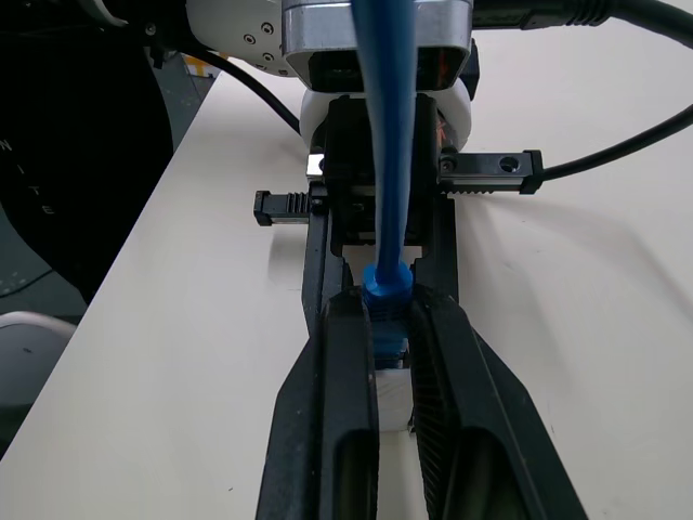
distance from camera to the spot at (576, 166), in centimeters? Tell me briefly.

Seen from the camera, the spot at (576, 166) lies at a depth of 18.4 cm.

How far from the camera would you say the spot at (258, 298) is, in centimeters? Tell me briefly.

Measured from the camera, the spot at (258, 298) is 18.6 cm away.

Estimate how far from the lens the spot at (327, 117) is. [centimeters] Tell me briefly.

The distance between the lens and the spot at (327, 117) is 13.6 cm.

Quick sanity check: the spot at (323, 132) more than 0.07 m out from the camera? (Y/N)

Y

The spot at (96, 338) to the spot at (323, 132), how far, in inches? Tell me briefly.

The estimated distance from the spot at (323, 132) to the spot at (96, 338) is 5.1 in.

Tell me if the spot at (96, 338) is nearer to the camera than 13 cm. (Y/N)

N

